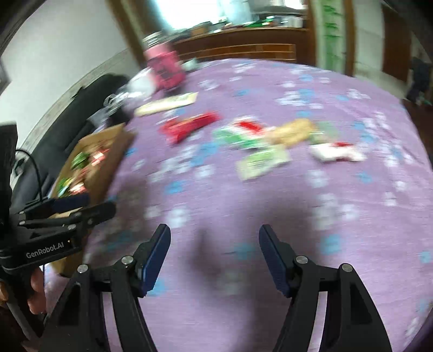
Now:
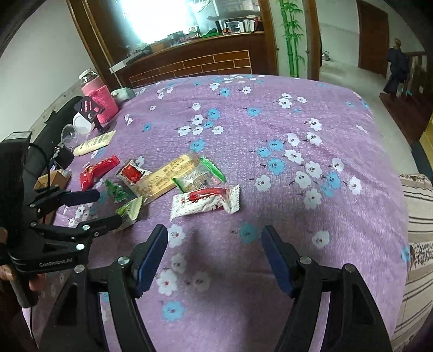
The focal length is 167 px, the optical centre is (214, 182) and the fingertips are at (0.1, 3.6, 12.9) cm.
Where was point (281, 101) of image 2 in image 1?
[352, 94]
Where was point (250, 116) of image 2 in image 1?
[337, 100]
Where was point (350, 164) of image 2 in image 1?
[404, 145]
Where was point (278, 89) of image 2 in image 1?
[346, 84]
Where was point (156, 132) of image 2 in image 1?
[253, 98]
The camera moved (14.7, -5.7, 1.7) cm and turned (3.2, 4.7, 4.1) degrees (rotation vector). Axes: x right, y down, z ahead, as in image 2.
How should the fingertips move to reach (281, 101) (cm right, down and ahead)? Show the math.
In image 1: (352, 94)
Lens distortion: too large to triangulate
Estimated depth ≈ 23.6 cm
Right of the camera ≈ 11.0 cm
Down from the camera ≈ -13.4 cm
From the fingertips = (right, down, depth) − fingertips = (11.0, -13.4, 23.6) − (0.1, 3.6, 12.9) = (10.9, -17.0, 10.7) cm
Between the fingers? no
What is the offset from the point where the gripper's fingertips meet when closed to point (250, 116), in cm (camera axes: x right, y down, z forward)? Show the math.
In image 1: (337, 100)
Lens distortion: too large to triangulate
Estimated depth ≈ 23.5 cm
Right of the camera ≈ 5.4 cm
Down from the camera ≈ -10.0 cm
From the fingertips = (right, down, depth) − fingertips = (5.4, -10.0, 23.5) − (0.1, 3.6, 12.9) = (5.3, -13.6, 10.6) cm
Between the fingers? no
